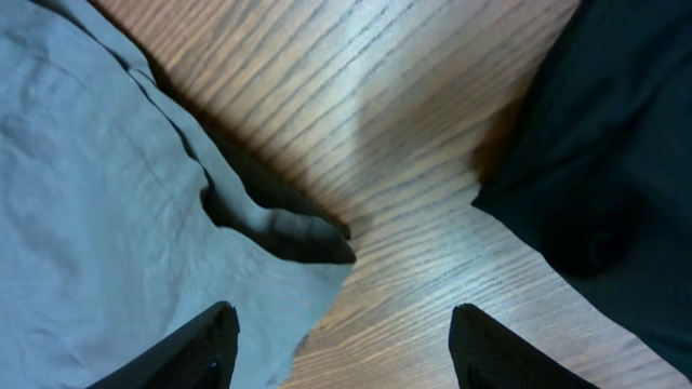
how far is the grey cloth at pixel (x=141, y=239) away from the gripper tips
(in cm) Around 21.2 centimeters to the grey cloth at pixel (x=141, y=239).
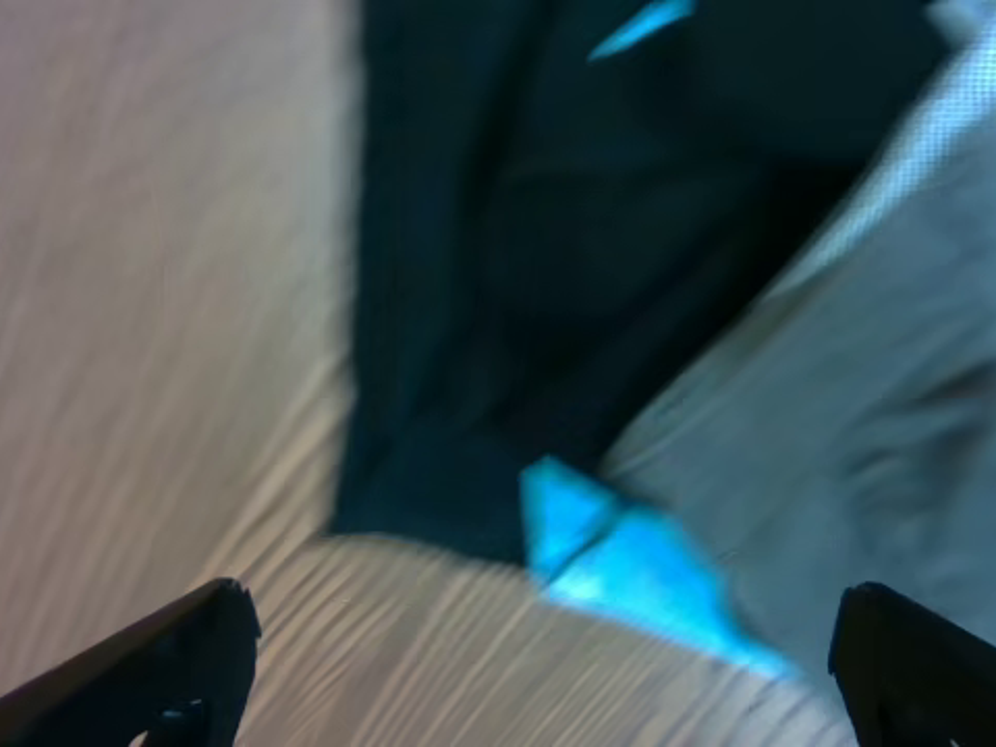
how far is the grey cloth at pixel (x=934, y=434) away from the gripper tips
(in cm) Around 12.6 centimeters to the grey cloth at pixel (x=934, y=434).
